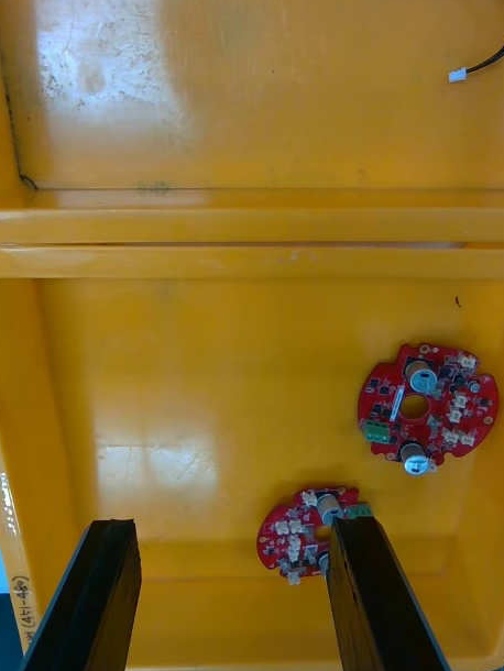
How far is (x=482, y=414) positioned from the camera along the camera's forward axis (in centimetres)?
29.7

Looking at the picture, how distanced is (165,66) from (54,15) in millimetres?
61

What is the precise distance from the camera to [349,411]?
308 millimetres

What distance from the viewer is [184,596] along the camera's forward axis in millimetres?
351

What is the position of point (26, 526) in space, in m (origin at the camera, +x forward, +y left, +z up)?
(0.261, 0.139, -0.118)

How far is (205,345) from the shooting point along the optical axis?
283mm

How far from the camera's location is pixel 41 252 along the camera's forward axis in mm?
191

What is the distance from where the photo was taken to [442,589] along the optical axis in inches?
14.33

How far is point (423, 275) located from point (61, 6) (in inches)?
8.98

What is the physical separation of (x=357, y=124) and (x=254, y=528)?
29.4cm

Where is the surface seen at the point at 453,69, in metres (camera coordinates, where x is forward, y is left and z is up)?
(0.232, -0.109, 0.144)

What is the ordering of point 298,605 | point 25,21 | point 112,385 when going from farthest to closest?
1. point 298,605
2. point 112,385
3. point 25,21

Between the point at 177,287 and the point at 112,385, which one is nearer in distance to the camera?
the point at 177,287

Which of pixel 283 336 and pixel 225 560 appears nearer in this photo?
pixel 283 336

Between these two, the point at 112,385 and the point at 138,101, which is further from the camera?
the point at 112,385

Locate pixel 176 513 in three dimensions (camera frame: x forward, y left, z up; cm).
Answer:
(33.3, 5.8, -13.7)

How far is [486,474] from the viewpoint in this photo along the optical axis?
31.7cm

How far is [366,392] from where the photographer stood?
0.300 meters

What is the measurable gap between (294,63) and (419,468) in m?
0.263

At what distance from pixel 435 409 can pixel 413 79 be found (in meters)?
0.205

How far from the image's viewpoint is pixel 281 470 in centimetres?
32.4

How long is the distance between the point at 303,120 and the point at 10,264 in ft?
0.558

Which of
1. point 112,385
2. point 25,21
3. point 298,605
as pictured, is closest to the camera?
point 25,21
